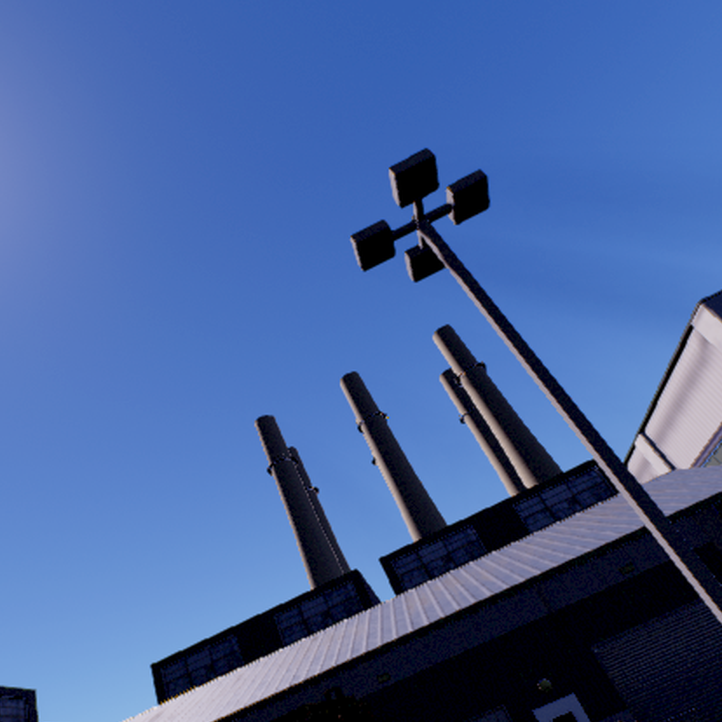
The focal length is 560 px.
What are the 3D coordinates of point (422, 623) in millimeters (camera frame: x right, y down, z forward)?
(1692, 7430, 15033)

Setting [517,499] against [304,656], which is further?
[517,499]

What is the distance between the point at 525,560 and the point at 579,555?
2533 mm

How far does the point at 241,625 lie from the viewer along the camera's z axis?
24235mm

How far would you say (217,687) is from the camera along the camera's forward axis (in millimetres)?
18512

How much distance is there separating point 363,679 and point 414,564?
6.23 meters

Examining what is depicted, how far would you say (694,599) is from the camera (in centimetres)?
1928

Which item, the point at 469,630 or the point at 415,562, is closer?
the point at 469,630

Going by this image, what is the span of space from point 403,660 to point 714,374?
547 inches

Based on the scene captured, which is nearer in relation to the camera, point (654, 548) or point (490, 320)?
point (490, 320)

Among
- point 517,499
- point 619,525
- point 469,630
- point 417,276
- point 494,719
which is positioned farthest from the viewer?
point 517,499

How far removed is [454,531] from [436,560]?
1560 millimetres

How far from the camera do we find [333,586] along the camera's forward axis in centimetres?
2453

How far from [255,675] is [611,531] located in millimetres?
12348

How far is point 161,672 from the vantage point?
2362cm

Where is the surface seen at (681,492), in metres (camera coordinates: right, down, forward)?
(9.43, 4.11, 17.44)

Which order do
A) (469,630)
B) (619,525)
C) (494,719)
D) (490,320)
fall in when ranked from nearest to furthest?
(490,320)
(619,525)
(494,719)
(469,630)

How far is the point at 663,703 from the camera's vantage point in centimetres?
1786

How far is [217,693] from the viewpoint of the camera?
57.8 ft

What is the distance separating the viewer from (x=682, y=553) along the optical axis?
6.30 m

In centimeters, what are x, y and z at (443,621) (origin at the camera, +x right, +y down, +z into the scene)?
(220, 714, 1461)

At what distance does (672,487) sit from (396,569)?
37.8 feet

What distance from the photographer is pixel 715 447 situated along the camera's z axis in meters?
19.7
